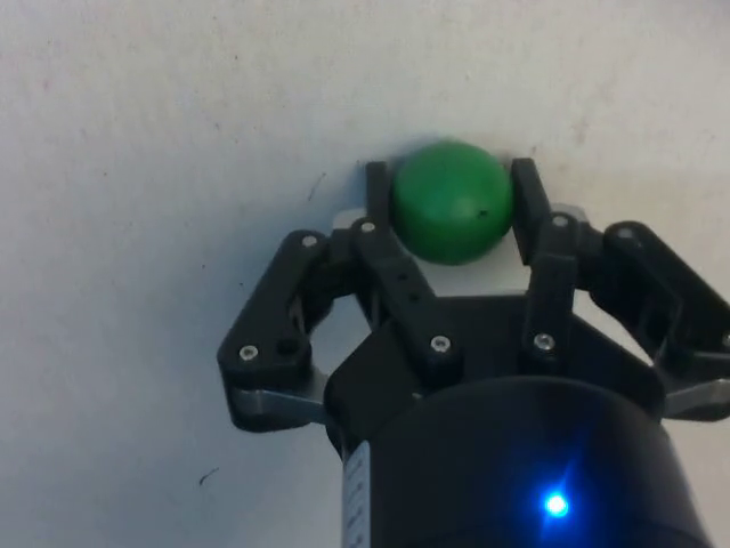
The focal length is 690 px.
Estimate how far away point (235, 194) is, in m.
0.26
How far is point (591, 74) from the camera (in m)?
0.24
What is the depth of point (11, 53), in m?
0.22
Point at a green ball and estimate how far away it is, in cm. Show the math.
Position in the image: (448, 202)
Opposite edges: (452, 140), (452, 265)
Span in pixels = 265 - 140 = 125 px
Actual span: about 4.2 cm
Distance = focal length * actual span / span in pixels = 690 * 4.2 / 125 = 23.2 cm
